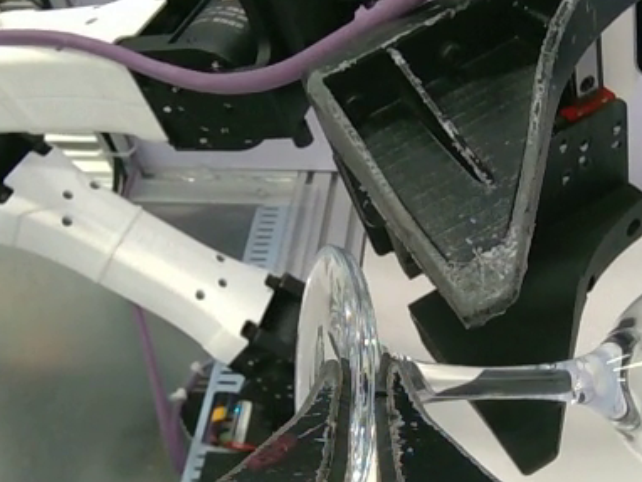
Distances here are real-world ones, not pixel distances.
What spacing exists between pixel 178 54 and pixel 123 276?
0.226 metres

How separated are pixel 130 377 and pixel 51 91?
364 millimetres

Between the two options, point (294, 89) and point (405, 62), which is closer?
point (405, 62)

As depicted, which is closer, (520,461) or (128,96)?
(520,461)

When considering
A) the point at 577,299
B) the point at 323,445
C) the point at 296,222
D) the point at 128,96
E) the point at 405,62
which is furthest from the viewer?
the point at 296,222

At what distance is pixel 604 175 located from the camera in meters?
0.237

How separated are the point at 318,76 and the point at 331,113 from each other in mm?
12

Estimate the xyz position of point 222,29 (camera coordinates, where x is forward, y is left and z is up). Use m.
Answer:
(0.293, 0.041, 0.090)

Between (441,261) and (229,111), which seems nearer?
(441,261)

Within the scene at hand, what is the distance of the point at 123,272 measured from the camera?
0.479 metres

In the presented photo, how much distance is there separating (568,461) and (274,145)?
47.4cm

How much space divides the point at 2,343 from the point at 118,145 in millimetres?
258

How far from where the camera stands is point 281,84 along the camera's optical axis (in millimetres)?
267

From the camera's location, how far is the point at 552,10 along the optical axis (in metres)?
0.175

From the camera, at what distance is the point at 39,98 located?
1.187 ft

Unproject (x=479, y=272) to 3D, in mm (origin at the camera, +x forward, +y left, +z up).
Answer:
(136, -33, -7)

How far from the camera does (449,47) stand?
0.178 meters

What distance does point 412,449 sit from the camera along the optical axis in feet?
0.296

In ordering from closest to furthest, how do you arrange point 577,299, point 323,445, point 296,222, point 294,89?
point 323,445 → point 577,299 → point 294,89 → point 296,222

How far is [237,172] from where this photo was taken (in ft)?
2.696

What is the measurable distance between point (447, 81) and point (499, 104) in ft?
0.061

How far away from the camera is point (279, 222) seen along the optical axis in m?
0.762

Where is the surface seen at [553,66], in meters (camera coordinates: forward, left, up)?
(0.163, -0.058, 0.044)
